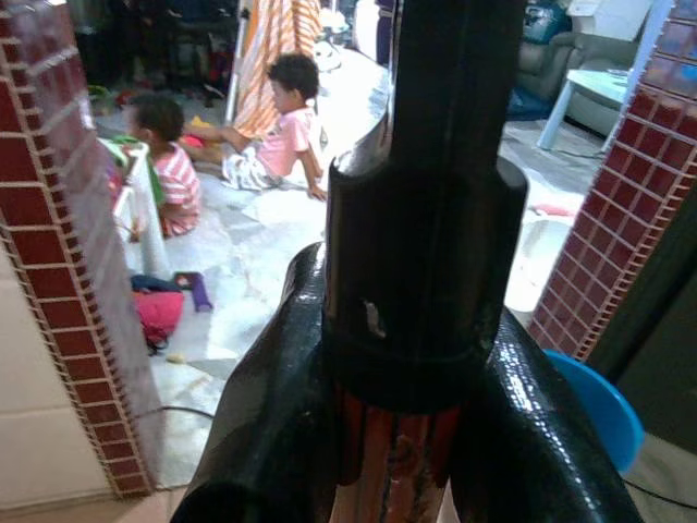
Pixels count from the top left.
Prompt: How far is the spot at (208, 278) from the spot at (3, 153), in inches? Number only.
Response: 35.4

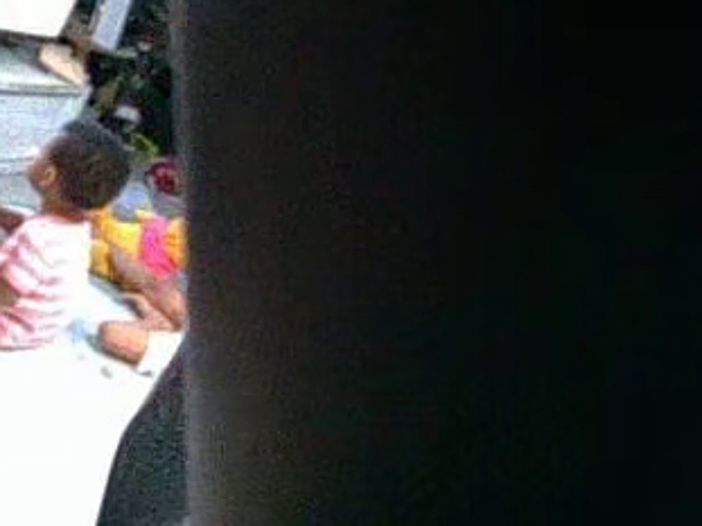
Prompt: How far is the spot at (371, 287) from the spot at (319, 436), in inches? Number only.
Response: 0.5

